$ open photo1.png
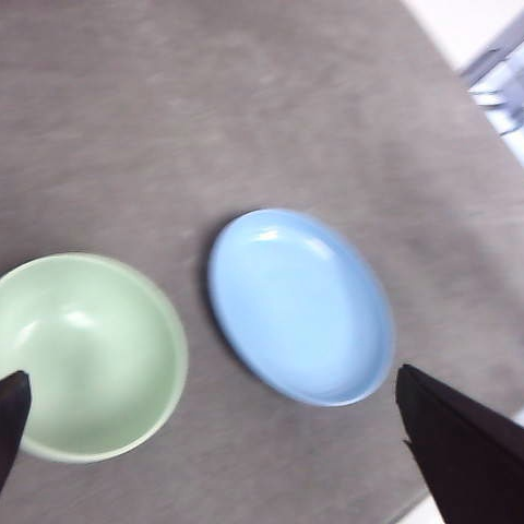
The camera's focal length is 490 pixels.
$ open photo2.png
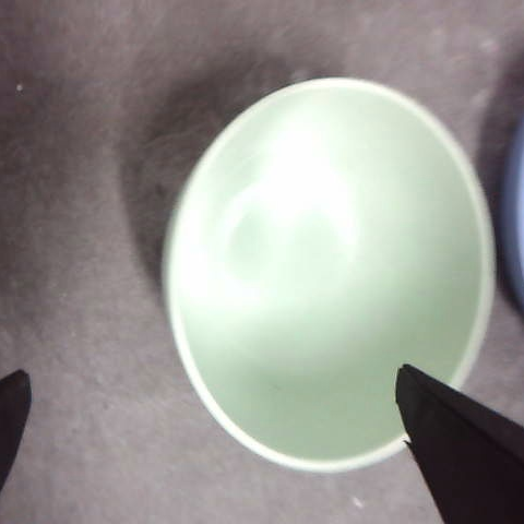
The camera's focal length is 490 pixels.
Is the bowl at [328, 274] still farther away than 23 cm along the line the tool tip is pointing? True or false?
false

